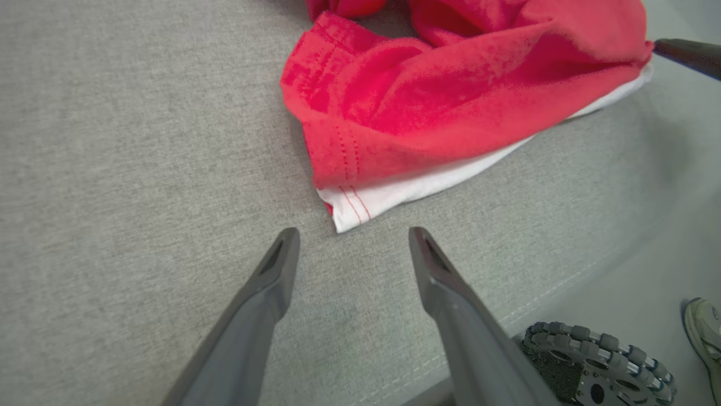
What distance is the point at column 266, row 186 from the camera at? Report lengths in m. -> Depth: 0.125m.
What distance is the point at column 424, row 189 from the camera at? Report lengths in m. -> Depth: 0.139m.
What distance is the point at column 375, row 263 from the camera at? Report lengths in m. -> Depth: 0.130m.
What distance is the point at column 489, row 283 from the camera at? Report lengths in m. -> Depth: 0.147m.
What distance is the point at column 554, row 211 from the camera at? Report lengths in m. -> Depth: 0.171m.
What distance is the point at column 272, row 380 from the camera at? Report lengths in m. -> Depth: 0.109m.
